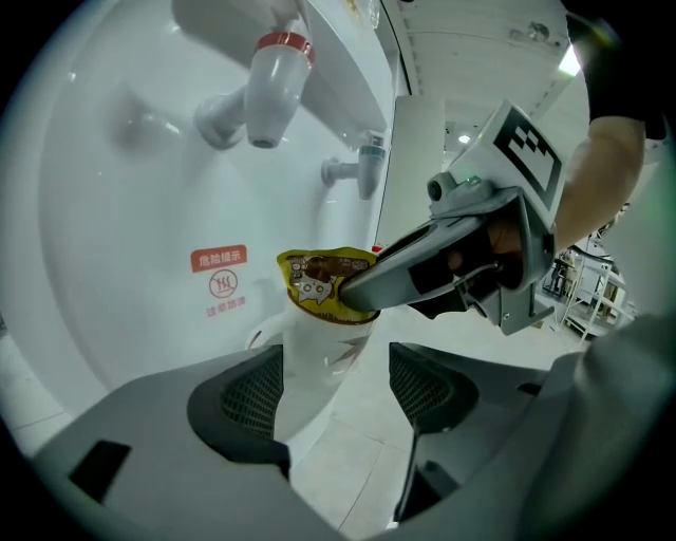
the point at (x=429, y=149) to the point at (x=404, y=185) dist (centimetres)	38.7
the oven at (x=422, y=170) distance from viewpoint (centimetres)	oven not found
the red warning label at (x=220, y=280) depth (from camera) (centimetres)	9.2
